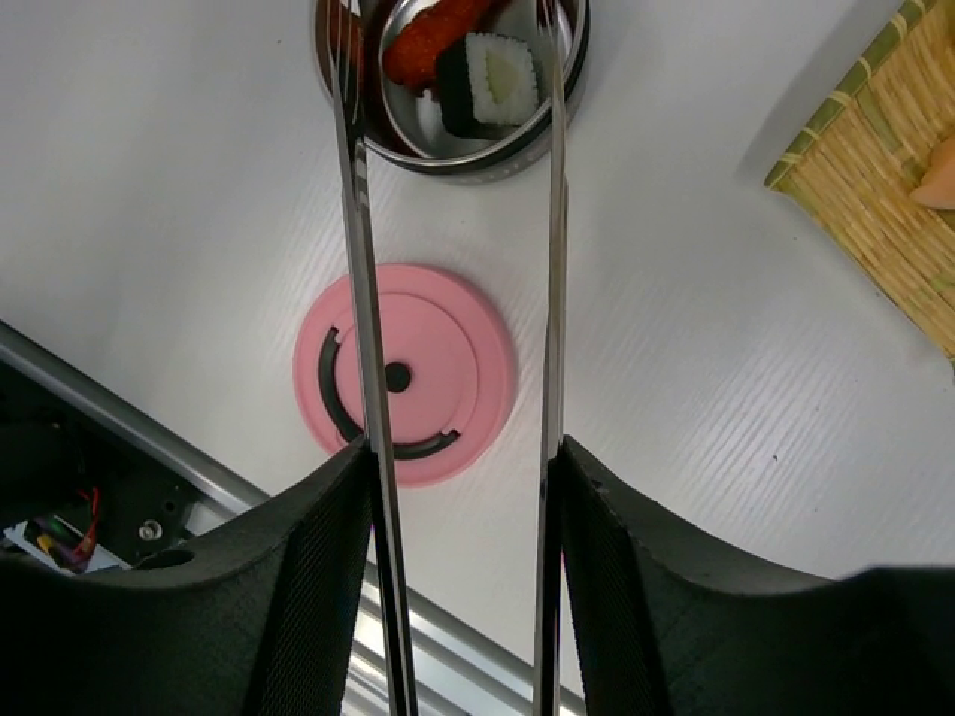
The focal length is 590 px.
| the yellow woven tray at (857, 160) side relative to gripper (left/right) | right |
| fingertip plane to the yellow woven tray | 0.143 m |
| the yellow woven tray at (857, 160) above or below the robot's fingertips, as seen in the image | above |
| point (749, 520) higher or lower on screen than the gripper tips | lower |
